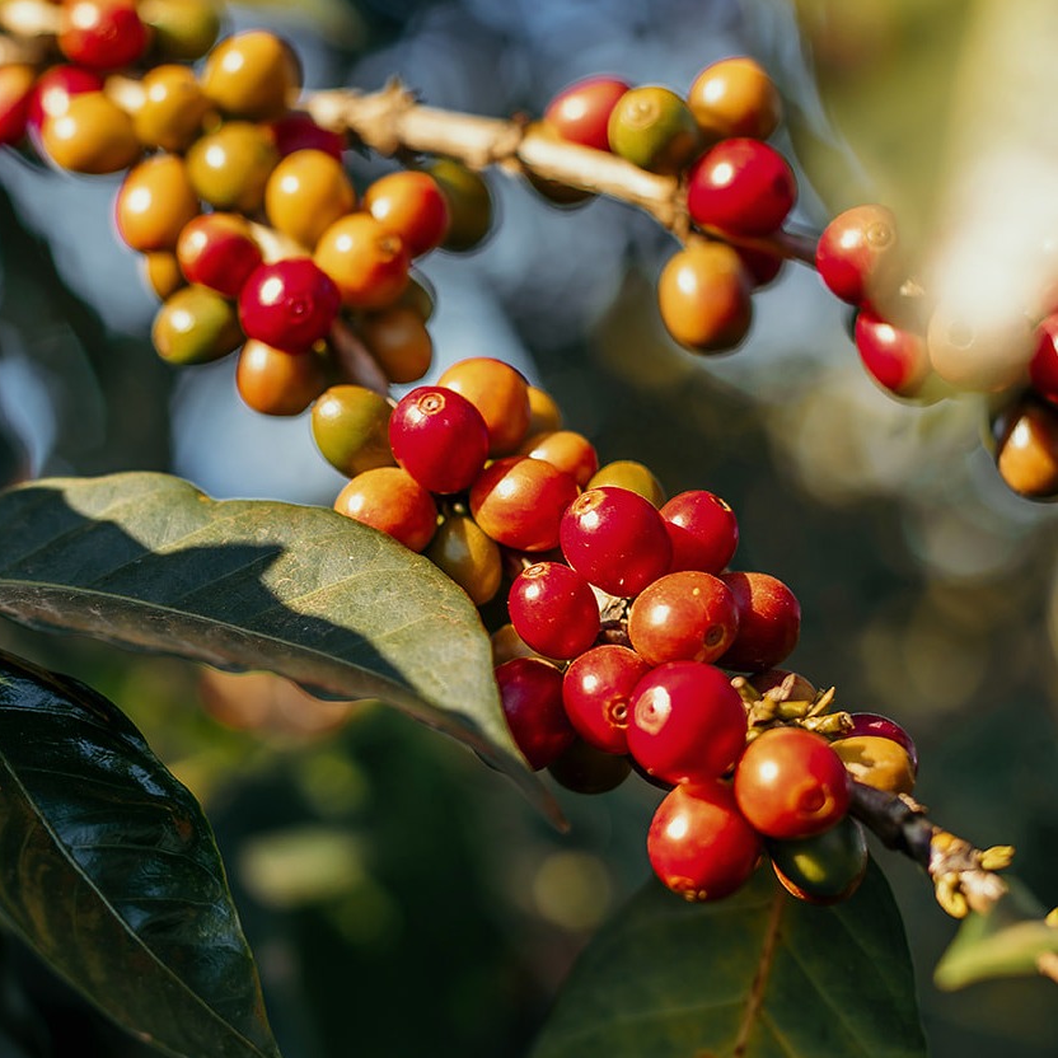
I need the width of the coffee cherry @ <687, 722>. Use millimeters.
14 mm

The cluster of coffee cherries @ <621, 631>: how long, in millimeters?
82 mm

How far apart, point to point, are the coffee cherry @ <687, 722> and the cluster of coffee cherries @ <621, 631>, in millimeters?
24 mm

